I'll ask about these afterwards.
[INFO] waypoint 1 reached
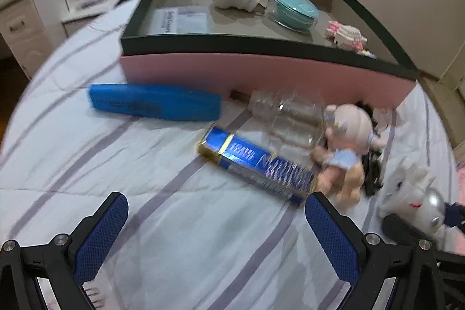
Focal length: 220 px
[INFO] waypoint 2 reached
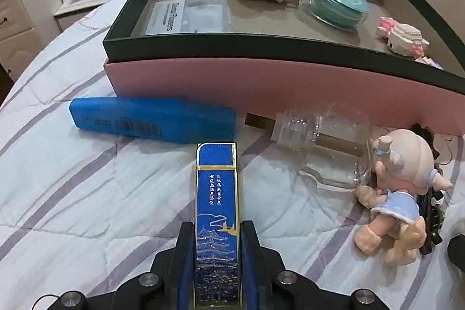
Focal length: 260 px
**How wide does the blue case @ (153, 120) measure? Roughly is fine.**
Roughly 1 inch.

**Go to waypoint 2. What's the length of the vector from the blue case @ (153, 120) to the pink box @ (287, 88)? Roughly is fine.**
They're about 3 inches apart.

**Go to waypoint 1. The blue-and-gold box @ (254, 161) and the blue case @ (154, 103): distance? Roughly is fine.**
~3 inches

